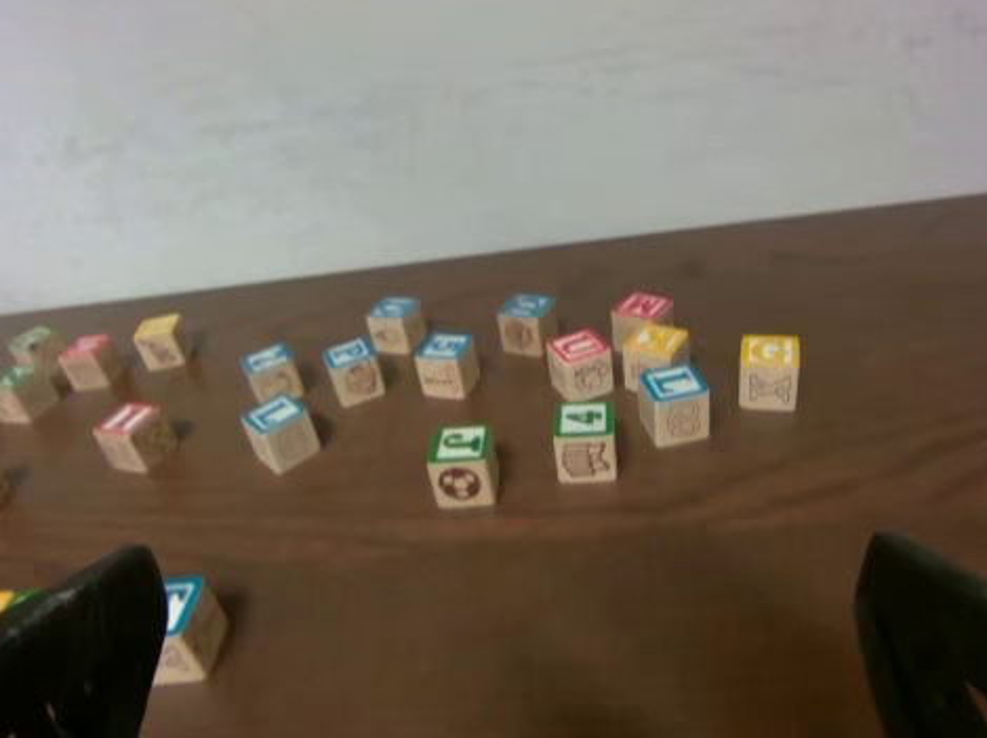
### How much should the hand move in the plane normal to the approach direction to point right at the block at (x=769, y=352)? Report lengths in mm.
Right 146 mm and down 81 mm.

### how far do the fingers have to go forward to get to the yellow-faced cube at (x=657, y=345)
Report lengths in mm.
291 mm.

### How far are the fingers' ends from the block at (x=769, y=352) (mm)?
317 mm.

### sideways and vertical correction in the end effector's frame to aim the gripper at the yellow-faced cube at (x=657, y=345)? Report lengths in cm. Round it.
Right 9 cm and down 9 cm.

